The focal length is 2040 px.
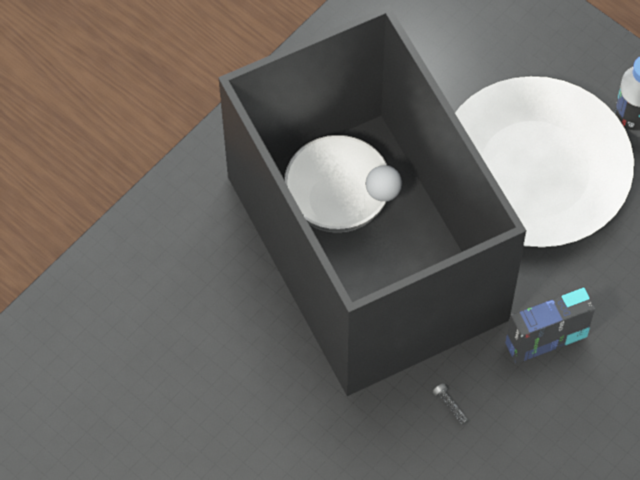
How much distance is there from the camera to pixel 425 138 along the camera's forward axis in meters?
2.218

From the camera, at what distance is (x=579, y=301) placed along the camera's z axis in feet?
7.107

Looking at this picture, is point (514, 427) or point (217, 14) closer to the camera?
point (514, 427)

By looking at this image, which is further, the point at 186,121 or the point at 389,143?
the point at 186,121

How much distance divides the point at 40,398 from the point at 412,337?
16.09 inches

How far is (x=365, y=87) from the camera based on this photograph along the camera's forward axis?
227.7cm

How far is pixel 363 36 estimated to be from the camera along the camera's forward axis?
2.178 meters

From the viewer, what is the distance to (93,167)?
325.9 cm

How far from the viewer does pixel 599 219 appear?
2.270 metres

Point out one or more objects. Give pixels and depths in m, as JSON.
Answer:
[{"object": "box", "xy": [549, 325], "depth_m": 2.154}, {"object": "plate", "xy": [551, 155], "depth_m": 2.327}]

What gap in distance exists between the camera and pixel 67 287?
2.260 metres

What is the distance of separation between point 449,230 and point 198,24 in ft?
3.933

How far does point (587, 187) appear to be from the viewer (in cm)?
230.8

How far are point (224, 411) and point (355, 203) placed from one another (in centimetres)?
28.6

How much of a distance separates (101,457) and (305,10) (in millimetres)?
1381

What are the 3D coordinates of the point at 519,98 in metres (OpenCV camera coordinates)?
(0.230, -0.163, 2.348)

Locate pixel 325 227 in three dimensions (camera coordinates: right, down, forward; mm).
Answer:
(6, -14, 2237)

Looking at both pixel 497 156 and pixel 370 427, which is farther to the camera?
pixel 497 156
